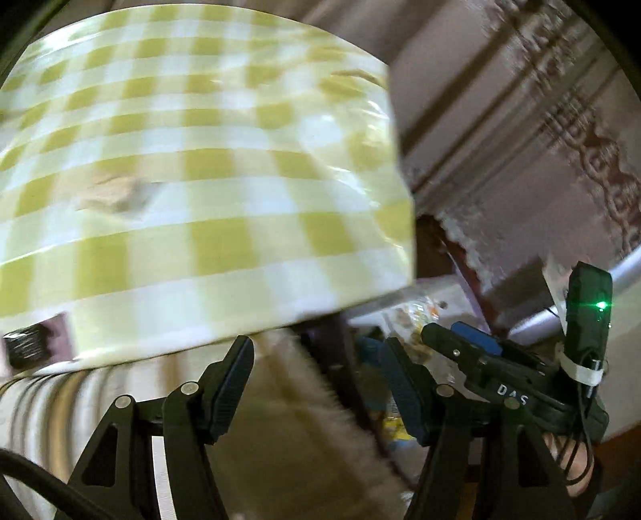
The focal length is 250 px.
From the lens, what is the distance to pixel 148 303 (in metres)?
0.152

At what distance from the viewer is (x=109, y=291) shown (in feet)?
0.457

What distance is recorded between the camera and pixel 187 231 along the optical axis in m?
0.192

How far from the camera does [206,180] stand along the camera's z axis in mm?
225

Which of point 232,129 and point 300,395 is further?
point 232,129

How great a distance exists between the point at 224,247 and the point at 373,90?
29.3 cm

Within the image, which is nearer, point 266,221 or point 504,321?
point 266,221

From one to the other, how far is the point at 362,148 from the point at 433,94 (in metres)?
0.528

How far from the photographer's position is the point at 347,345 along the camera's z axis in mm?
244

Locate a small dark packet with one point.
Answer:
(26,349)

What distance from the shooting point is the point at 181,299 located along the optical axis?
0.166m

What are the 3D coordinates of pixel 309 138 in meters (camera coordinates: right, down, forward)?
(-0.010, -0.192, 0.311)

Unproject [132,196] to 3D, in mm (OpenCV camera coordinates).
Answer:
(-166, -70, 168)

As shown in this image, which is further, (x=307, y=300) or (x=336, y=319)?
(x=336, y=319)

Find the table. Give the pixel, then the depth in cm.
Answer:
(200,160), 23.2 cm

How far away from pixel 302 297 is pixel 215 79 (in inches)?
15.54

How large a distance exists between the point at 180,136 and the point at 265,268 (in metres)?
0.209

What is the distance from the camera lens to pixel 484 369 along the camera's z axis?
0.122 metres

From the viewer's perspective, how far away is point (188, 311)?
0.542 feet
